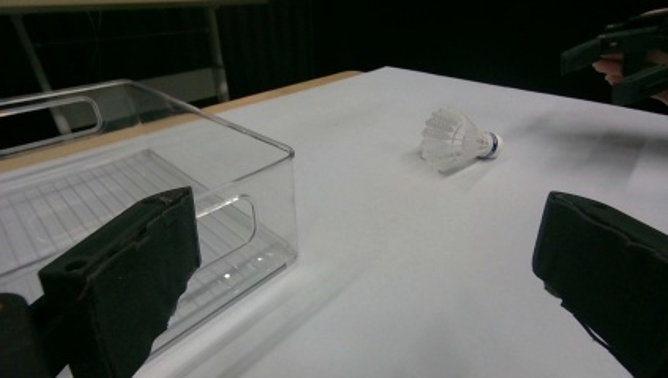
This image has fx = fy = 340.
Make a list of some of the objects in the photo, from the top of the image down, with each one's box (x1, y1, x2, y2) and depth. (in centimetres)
- clear plastic bin: [0, 80, 298, 353], 38.2 cm
- white shuttlecock: [421, 109, 503, 172], 32.0 cm

